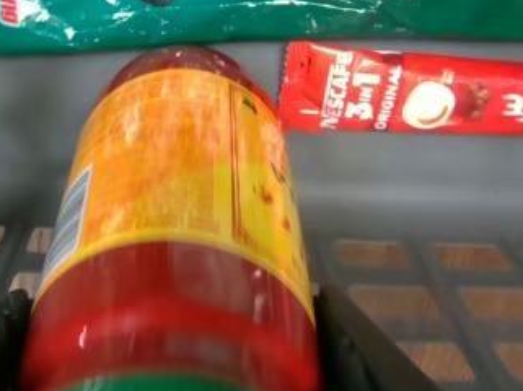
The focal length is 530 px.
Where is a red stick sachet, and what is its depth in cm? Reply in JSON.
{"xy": [352, 88], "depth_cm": 18.0}
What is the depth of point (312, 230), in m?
0.193
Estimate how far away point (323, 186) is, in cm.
19.7
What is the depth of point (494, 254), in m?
0.187
